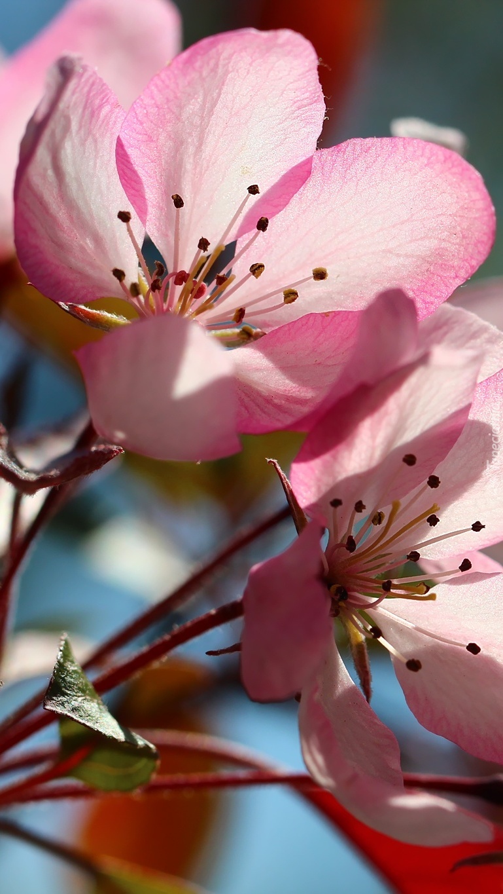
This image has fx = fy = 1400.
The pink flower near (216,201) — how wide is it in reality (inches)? 1.5in
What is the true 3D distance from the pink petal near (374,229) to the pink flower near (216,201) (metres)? 0.015m
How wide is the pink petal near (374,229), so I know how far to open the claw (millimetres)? 15mm
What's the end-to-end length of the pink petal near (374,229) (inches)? 1.0in
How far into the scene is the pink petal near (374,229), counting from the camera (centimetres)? 11.5cm
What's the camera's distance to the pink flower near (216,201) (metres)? 0.122m
